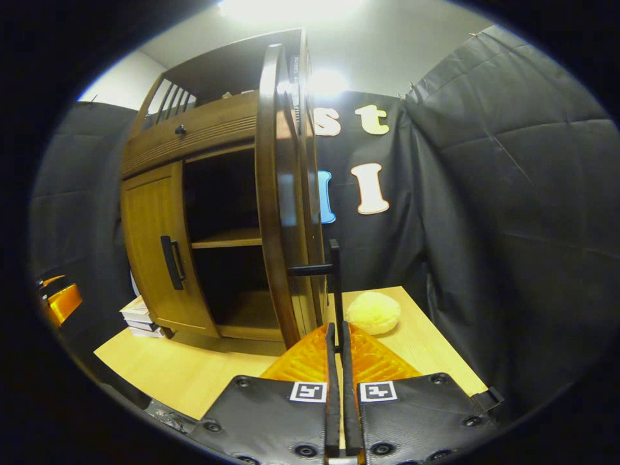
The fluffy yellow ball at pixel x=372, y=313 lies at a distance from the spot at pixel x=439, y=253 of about 62 cm.
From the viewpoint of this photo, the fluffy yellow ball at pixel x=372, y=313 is 57 cm away.
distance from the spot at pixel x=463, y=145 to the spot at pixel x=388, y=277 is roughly 102 cm
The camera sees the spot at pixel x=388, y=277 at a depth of 129 cm.
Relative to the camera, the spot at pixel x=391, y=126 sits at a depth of 132 cm.
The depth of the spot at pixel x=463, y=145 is 70 cm.
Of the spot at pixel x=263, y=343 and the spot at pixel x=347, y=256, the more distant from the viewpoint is the spot at pixel x=347, y=256.
